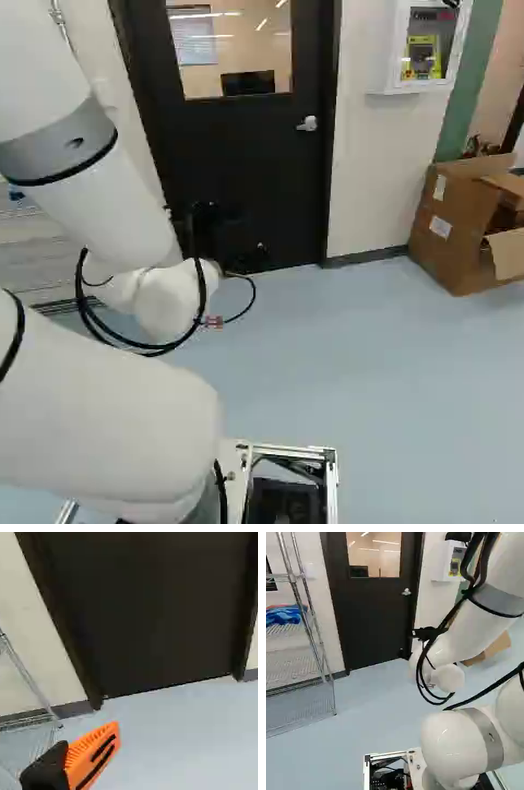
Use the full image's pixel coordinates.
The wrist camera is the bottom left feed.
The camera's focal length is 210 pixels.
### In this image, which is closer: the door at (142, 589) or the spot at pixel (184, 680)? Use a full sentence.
Between the spot at pixel (184, 680) and the door at (142, 589), the nearer to the camera turns out to be the door at (142, 589).

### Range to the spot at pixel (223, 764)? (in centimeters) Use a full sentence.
The spot at pixel (223, 764) lies at roughly 89.8 cm from the camera.

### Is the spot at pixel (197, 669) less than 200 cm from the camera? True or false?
True.

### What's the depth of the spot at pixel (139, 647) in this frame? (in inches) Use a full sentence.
The camera sees the spot at pixel (139, 647) at a depth of 49.8 in.

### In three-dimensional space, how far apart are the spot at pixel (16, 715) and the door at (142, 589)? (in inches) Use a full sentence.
The spot at pixel (16, 715) and the door at (142, 589) are 37.8 in apart.

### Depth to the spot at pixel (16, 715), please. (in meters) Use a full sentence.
In this image, the depth of the spot at pixel (16, 715) is roughly 1.360 m.

